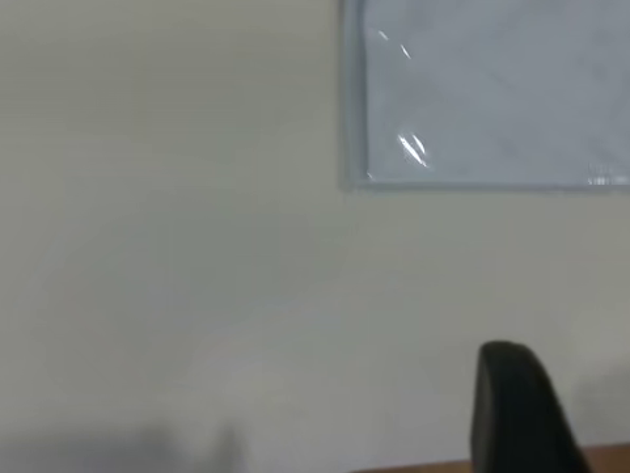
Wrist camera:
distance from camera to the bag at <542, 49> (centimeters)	57.7
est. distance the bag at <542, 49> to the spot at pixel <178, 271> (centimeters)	30.6
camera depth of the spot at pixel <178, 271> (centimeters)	48.8
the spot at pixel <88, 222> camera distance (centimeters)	48.4
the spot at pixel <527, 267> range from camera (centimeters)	53.5
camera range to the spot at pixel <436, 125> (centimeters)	54.5
